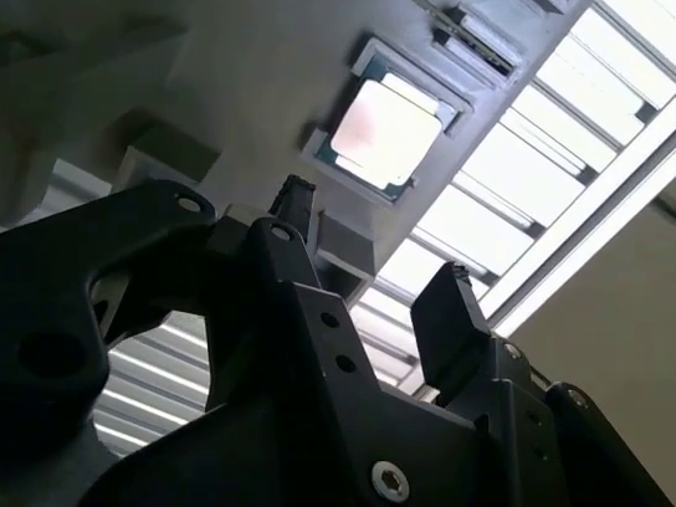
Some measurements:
What depth does the camera see the surface at <674, 341> at? Use millimeters. Roughly is fine. Digits only.

1339

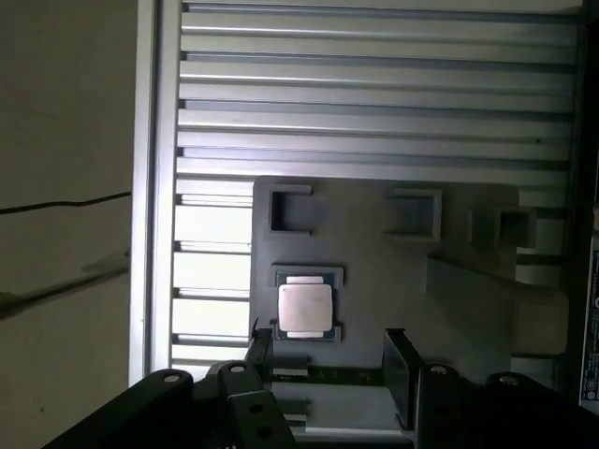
What depth does the camera see the surface at <507, 150> at? Use millimeters. Roughly is fine. Digits only.

304

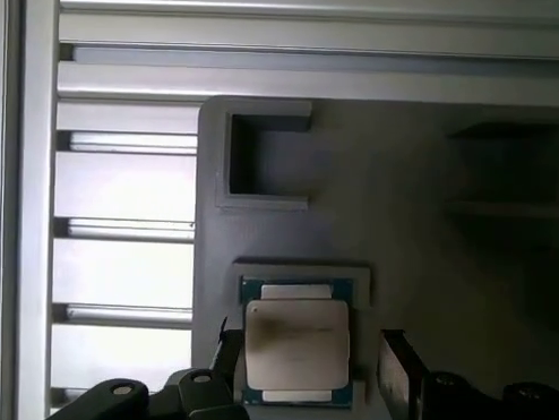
What depth does the camera see the surface at <114, 297> at? Use millimeters. Roughly is fine. Digits only.

204

